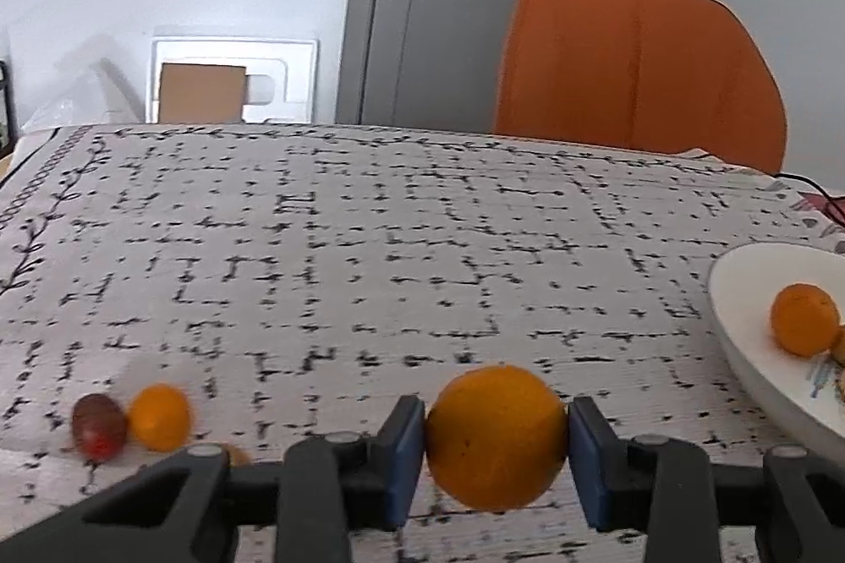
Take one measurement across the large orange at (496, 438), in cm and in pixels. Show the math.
Physical size ≈ 3.3 cm
Edges: (496, 366), (496, 511)
Size in the image = 511 − 366 = 145 px
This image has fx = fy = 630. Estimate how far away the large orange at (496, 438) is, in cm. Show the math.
Depth = focal length × physical size ÷ size in the image = 630 × 3.3 ÷ 145 = 14.3 cm
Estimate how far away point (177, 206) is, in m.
0.358
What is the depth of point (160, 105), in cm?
148.7
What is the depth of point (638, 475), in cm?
10.3
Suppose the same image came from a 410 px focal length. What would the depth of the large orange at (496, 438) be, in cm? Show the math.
Depth = focal length × physical size ÷ size in the image = 410 × 3.3 ÷ 145 = 9.3 cm
